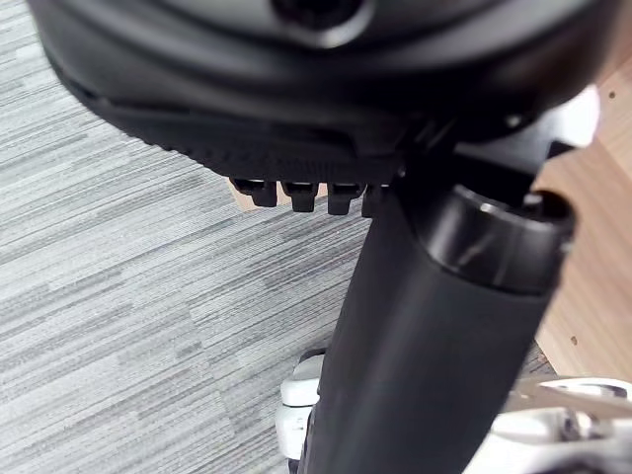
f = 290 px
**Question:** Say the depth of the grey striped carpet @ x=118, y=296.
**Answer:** 59.7 cm

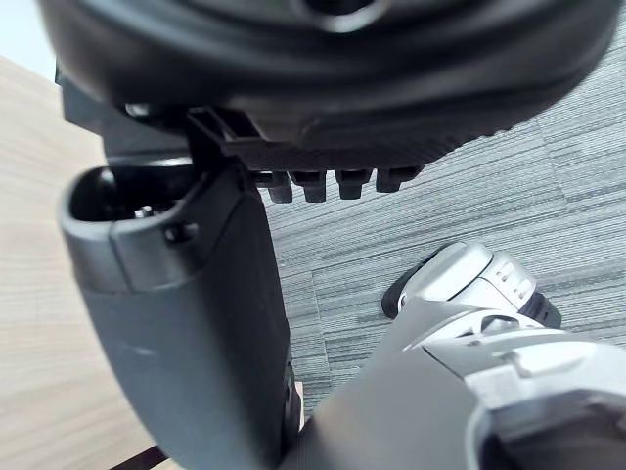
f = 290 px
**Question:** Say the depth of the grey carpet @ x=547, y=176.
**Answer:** 52.8 cm

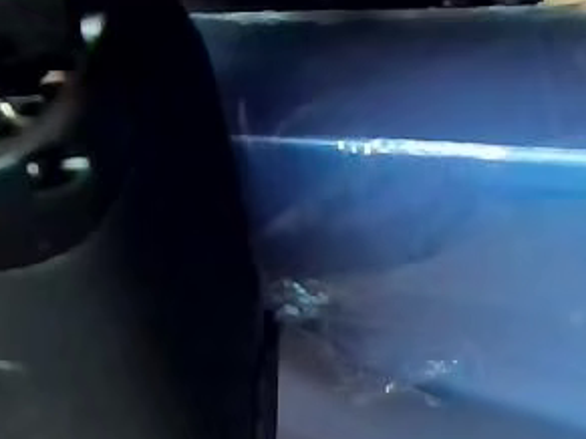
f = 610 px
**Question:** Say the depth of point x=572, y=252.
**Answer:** 6.4 cm

